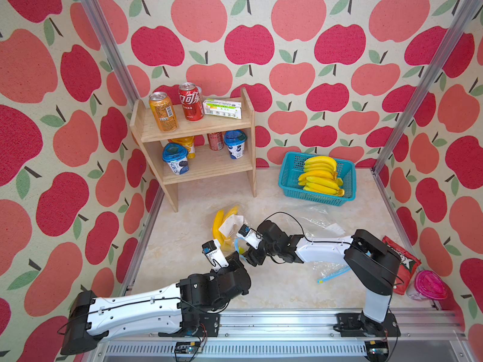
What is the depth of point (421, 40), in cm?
79.5
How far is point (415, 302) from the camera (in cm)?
80.1
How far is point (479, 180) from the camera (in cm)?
67.6
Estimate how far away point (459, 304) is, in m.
0.752
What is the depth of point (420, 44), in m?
0.806
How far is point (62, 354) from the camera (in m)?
0.452
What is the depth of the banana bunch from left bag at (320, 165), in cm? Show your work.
Actual size ≈ 15.9 cm
Opposite edges: (303, 165), (336, 165)
Apparent size = 336 - 303 = 33 px
Focal length ≈ 220 px
Depth = focal length · actual size / apparent size = 220 · 15.9 / 33 = 106.0 cm
